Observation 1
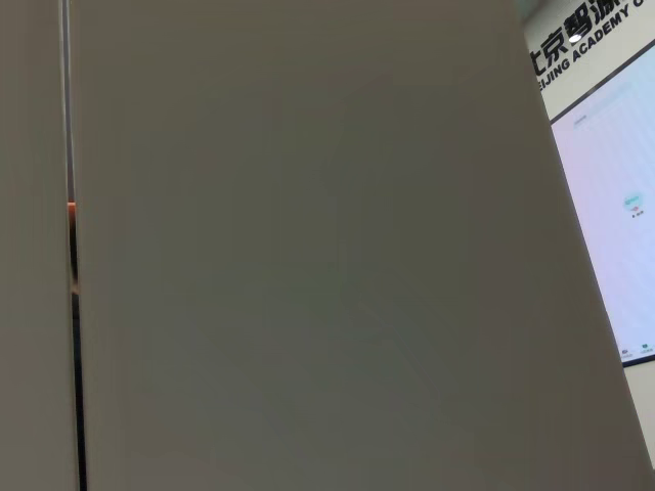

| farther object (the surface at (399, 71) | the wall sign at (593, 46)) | the wall sign at (593, 46) |
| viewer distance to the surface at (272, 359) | 0.378 m |
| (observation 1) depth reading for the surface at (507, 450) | 0.424 m |
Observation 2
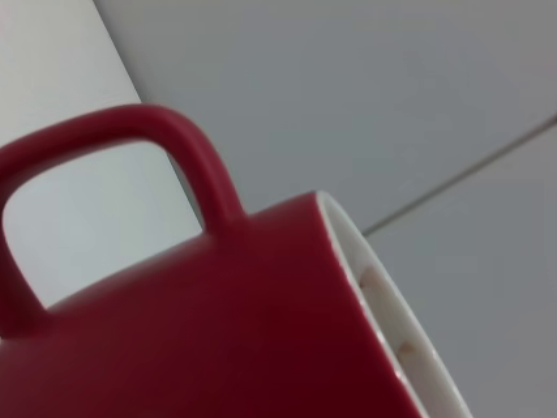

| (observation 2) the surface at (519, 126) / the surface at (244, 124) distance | 0.140 m |
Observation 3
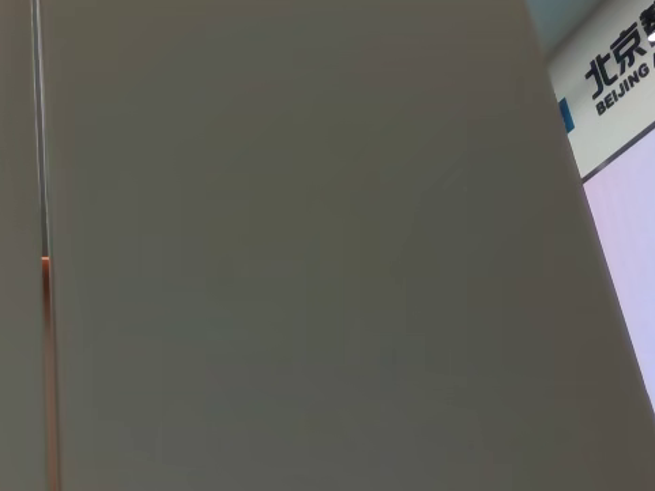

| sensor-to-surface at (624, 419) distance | 0.562 m |
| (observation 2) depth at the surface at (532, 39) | 0.384 m |
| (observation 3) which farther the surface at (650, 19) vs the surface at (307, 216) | the surface at (650, 19) |
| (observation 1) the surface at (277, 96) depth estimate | 0.441 m |
